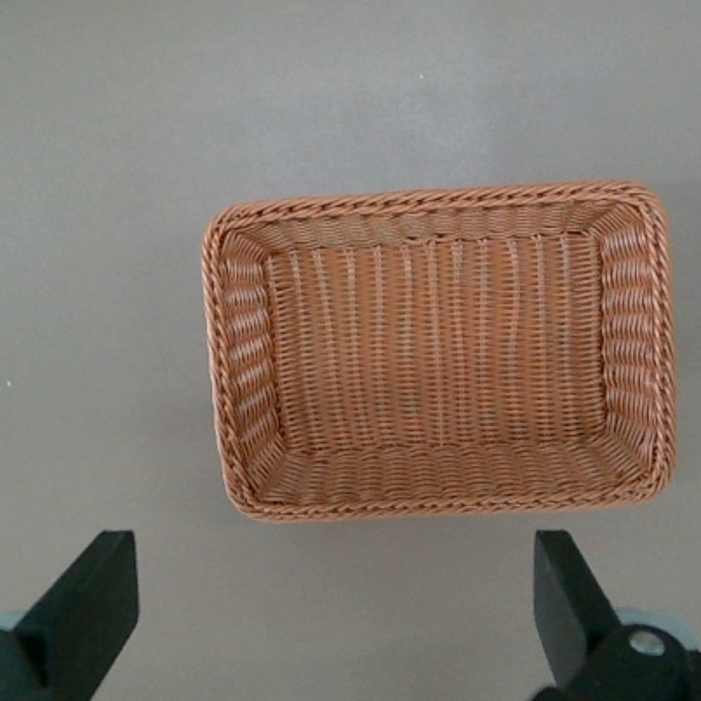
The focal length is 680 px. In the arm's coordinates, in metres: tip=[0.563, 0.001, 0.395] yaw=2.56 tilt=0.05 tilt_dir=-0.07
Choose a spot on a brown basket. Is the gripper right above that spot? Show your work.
Brown basket: pixel (430, 352)
Spot straight below the gripper: (388, 312)
Error right in the picture ~ 0.033 m
Error up in the picture ~ -0.033 m
Picture right, in the arm's axes = (cos(yaw), sin(yaw)) = (cos(2.56), sin(2.56)) = (-0.836, 0.549)
Picture up, in the arm's axes = (-sin(yaw), cos(yaw)) = (-0.549, -0.836)
Move = error right * picture right + error up * picture up = 0.033 * (-0.836, 0.549) + (-0.033) * (-0.549, -0.836) = (-0.009, 0.046) m
Goal = tip + move = (0.563, 0.001) + (-0.009, 0.046) = (0.554, 0.047) m
Distance to move = sqrt((-0.009)**2 + 0.046**2) = 0.047 m
Lined up (within 0.02 m)? 0.047 >= 0.02, so no
